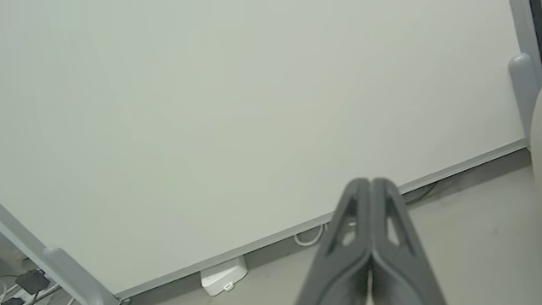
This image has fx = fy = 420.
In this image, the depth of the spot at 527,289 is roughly 0.533 meters.
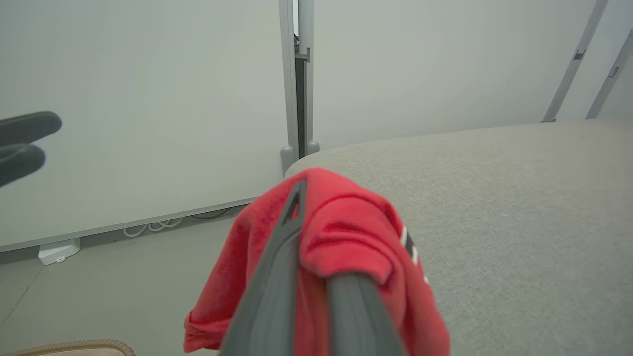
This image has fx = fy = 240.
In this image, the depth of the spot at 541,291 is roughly 0.193 meters.
